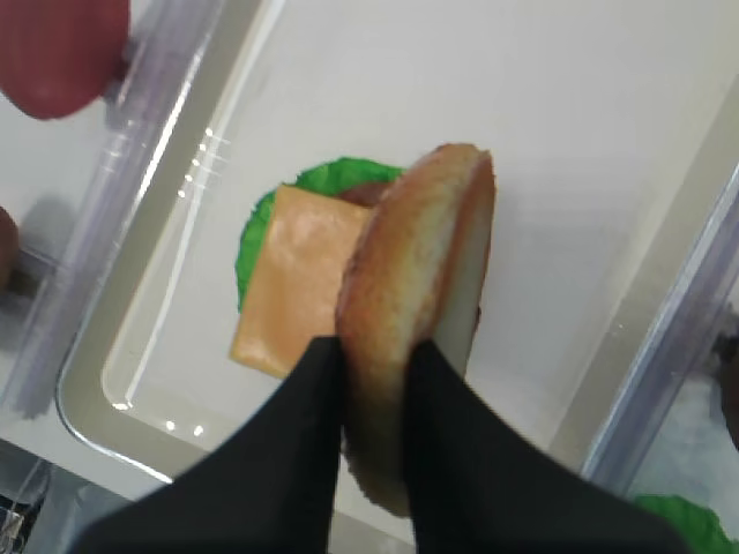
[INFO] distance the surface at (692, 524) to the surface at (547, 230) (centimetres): 15.8
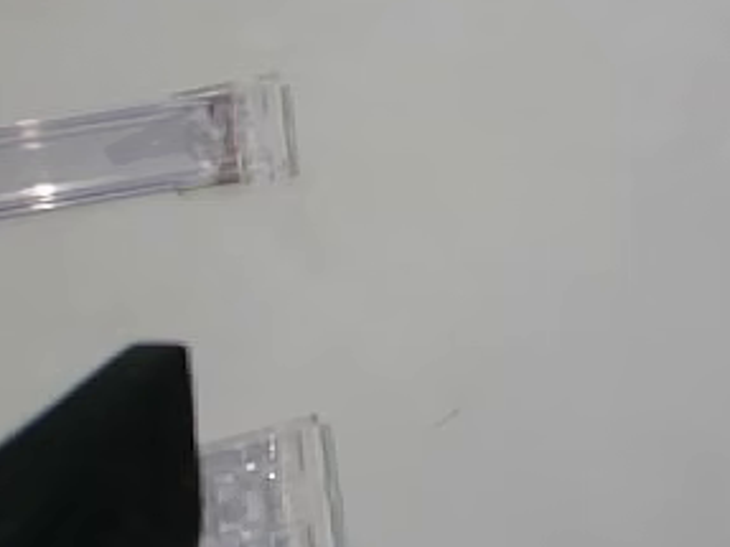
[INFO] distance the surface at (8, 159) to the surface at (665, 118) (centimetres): 21.3
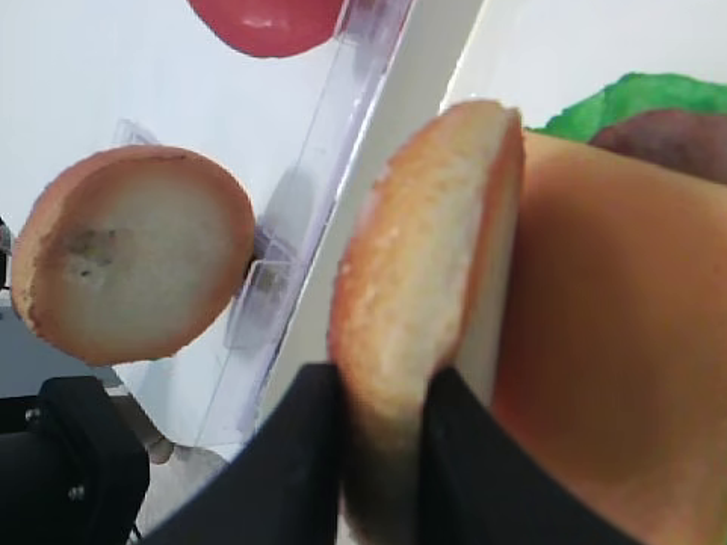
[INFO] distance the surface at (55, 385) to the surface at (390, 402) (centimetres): 41.6
